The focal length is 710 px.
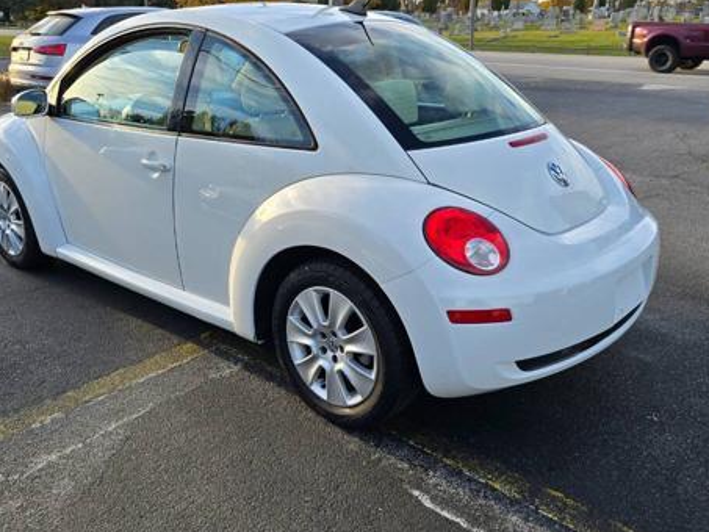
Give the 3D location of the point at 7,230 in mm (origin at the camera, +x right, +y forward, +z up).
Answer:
(-2235, 4547, 228)

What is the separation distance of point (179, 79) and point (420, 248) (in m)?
1.54

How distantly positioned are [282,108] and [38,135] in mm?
1935

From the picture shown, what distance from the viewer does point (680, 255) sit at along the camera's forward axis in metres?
4.99

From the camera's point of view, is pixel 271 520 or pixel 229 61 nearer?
pixel 271 520

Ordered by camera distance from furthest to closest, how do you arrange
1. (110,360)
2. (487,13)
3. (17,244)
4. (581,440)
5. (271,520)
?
(487,13), (17,244), (110,360), (581,440), (271,520)

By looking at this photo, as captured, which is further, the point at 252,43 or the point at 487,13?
the point at 487,13

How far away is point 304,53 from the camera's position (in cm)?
292

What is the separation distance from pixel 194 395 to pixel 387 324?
108cm

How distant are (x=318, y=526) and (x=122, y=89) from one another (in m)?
2.37

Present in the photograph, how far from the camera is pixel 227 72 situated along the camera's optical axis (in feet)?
10.2

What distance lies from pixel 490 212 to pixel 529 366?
1.88ft

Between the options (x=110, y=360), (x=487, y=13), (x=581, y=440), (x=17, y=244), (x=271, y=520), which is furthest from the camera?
(x=487, y=13)

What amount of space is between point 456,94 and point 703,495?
1.88 meters

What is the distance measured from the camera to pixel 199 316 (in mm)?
3336

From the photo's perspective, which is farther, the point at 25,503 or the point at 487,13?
the point at 487,13

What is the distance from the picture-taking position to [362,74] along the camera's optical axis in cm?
294

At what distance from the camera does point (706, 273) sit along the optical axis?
467 cm

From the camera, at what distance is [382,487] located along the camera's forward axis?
2582 mm

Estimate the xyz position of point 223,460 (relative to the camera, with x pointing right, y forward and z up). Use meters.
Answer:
(-0.50, 2.72, -0.73)

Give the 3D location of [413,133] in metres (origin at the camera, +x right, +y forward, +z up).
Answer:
(0.23, 2.76, 0.52)

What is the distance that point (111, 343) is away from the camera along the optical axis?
3.66 meters

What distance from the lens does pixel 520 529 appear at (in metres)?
2.37
